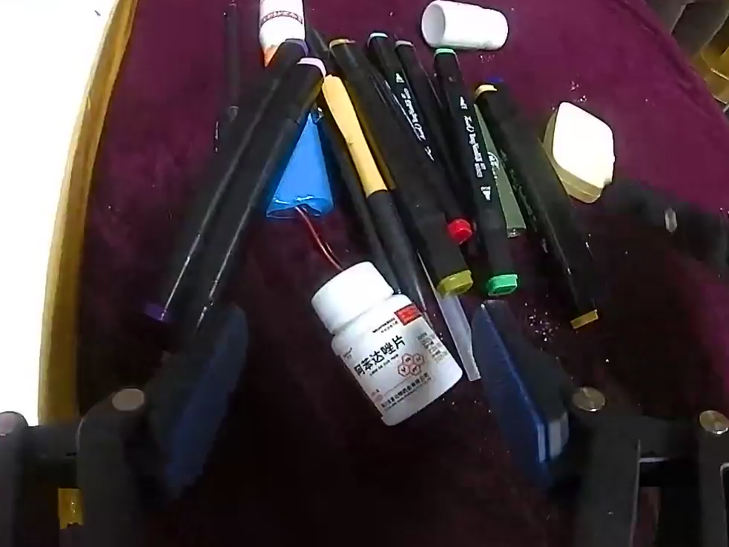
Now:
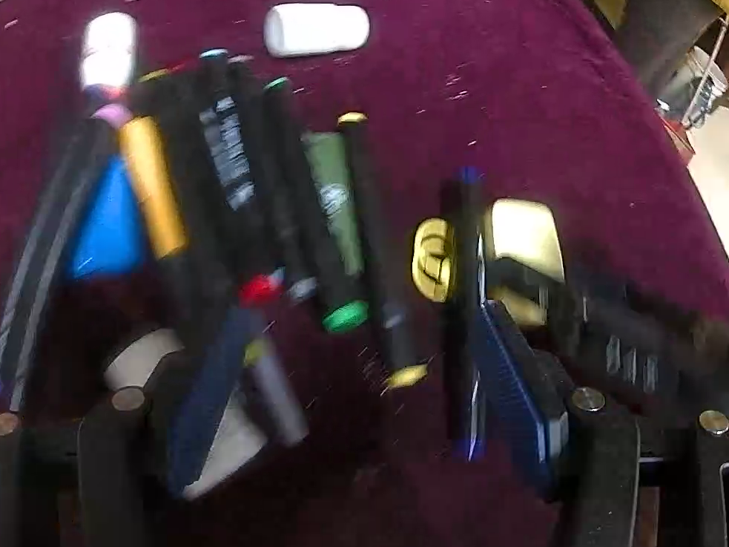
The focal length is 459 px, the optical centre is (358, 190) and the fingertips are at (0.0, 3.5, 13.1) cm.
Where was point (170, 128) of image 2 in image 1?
[361, 87]
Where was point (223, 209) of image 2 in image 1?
[421, 159]
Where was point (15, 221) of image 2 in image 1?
[187, 162]
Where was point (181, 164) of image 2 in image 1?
[375, 118]
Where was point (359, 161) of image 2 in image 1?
[521, 137]
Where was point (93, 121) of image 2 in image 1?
[303, 66]
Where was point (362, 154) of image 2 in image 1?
[524, 131]
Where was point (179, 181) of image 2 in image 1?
[380, 130]
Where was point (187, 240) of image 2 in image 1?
[390, 182]
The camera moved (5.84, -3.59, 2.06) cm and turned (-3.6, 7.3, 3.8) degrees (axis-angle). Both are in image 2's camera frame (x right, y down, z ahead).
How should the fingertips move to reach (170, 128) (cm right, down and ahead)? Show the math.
Match in image 1: (361, 87)
Lens distortion: too large to triangulate
Estimated depth ≈ 20.0 cm
Right of the camera ≈ -8.8 cm
Down from the camera ≈ -2.9 cm
From the fingertips = (right, down, depth) - fingertips = (-8.8, -2.9, 20.0) - (0.0, 3.5, 13.1) = (-8.8, -6.4, 6.9) cm
Would the fingertips close on that exact spot? no
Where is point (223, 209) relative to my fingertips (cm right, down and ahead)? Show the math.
Match in image 1: (421, 159)
Lens distortion: small
Corrected for the turn = (421, 159) rotated by (3.6, -7.3, -3.8) degrees = (359, 128)
Parallax in x = 359 - 223 = 136 px
Pixels from centre = 359 - 358 = 1 px
Depth = (focal length * move right - pixels from centre * move ahead) / parallax = (459 * 5.84 - 1 * 2.06) / 136 = (2680.56 - 2.06) / 136 = 2678.5 / 136 = 19.7 cm
Right of the camera ≈ -6.0 cm
Down from the camera ≈ 0.8 cm
From the fingertips = (right, down, depth) - fingertips = (-6.0, 0.8, 19.7) - (0.0, 3.5, 13.1) = (-6.0, -2.7, 6.6) cm
Would the fingertips close on that exact spot? no
